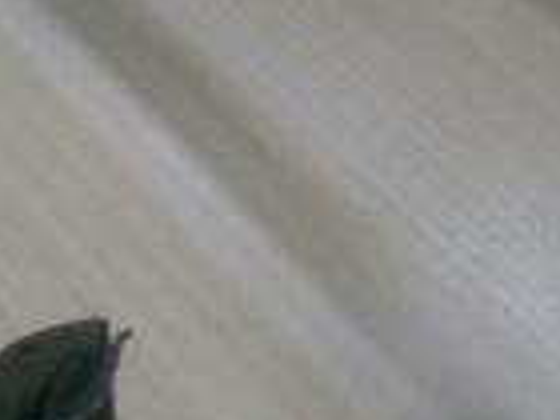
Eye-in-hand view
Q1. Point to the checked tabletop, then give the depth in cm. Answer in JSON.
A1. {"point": null, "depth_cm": null}

Q2. What is the distance between the camera and point (186, 250) in cm? Answer in JSON.
A2. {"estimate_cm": 16.3}

